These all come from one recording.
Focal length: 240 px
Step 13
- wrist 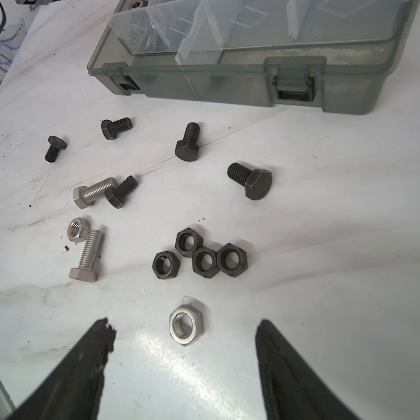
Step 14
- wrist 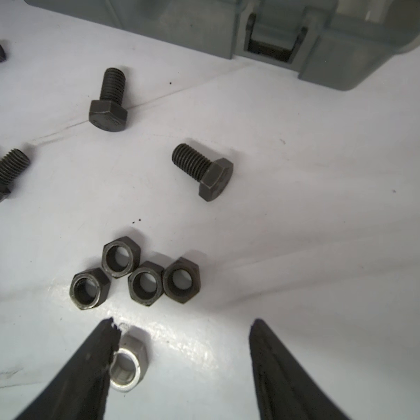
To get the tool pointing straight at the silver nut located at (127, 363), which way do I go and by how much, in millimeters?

left 30 mm / down 62 mm

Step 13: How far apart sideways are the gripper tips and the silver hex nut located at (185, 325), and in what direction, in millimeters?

right 6 mm

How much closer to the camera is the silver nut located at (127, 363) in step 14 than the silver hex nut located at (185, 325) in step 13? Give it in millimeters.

43 mm

